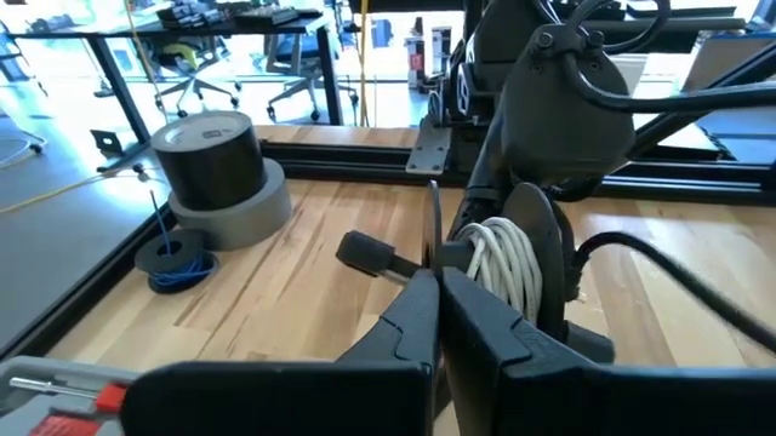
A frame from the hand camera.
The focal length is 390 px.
the black spool at (206, 145) width (real): 3.9 inches.
the black spool at (206, 145) depth estimate: 15.6 inches.
